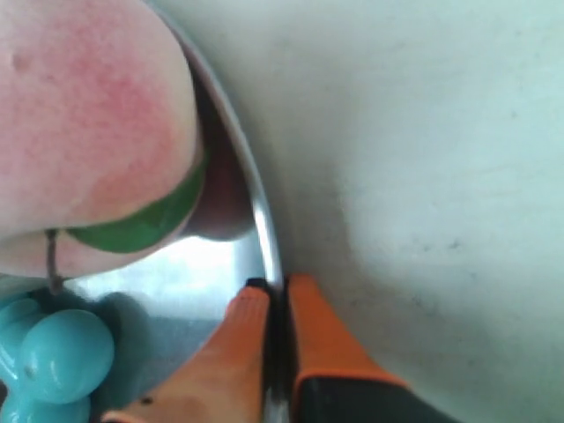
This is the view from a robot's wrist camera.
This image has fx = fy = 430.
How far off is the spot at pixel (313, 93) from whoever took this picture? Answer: 12.4 centimeters
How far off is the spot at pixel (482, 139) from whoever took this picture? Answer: 10.6 centimeters
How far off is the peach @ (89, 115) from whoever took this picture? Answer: 8.4 centimeters
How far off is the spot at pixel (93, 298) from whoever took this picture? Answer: 15.1 centimeters
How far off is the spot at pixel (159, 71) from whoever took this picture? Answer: 9.1 centimeters
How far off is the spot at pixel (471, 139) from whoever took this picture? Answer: 10.7 centimeters
